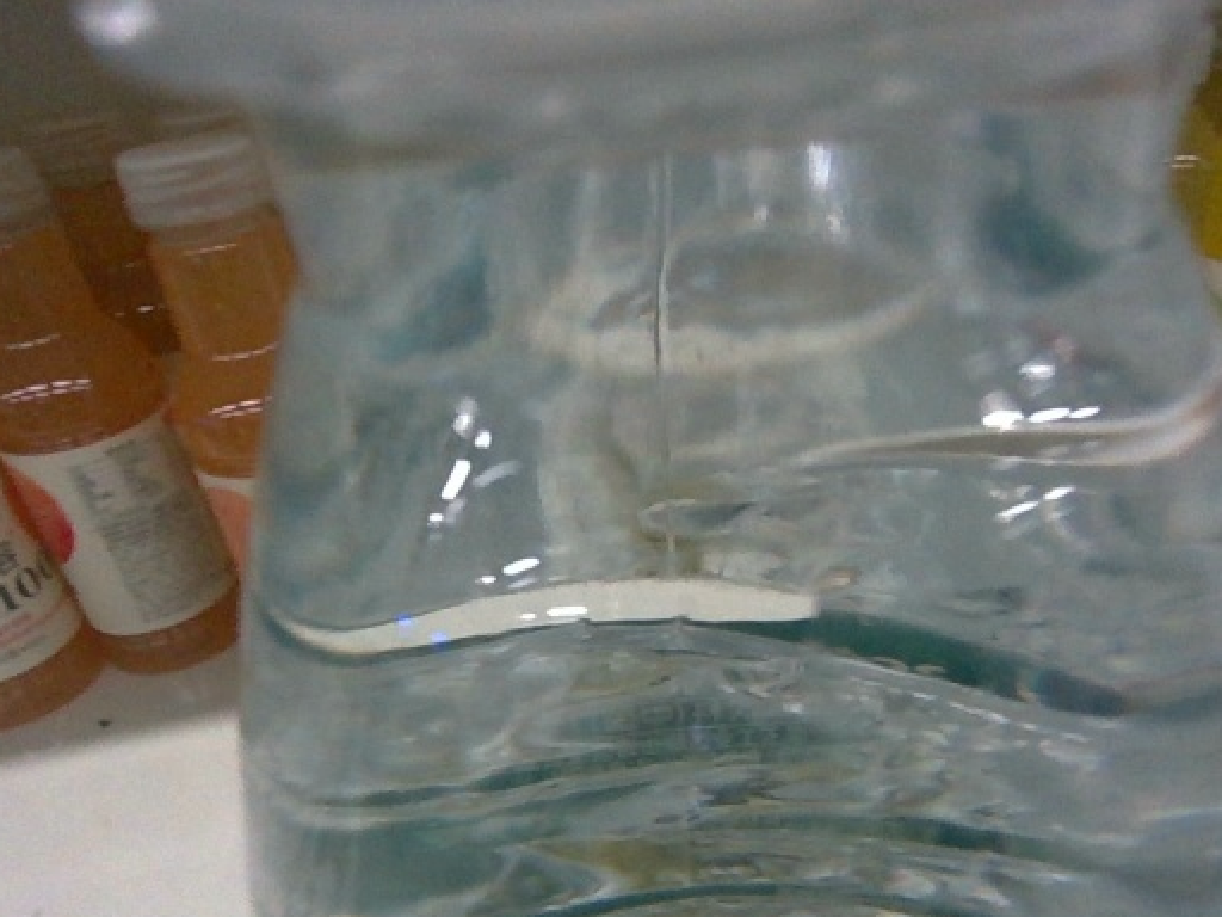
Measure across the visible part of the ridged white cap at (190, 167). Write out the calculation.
True span ~ 2.4 cm
Endpoints: (184, 137), (202, 223)
Apparent span = sqrt((202 - 184)**2 + (223 - 137)**2) = 88 px
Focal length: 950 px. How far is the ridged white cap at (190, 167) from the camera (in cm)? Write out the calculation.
Depth = focal length * true span / apparent span = 950 * 2.4 / 88 = 25.9 cm
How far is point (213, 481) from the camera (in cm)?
30.1
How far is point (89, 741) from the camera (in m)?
0.36
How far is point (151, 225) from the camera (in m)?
0.27
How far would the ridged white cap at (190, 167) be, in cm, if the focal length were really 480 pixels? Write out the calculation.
Depth = focal length * true span / apparent span = 480 * 2.4 / 88 = 13.1 cm
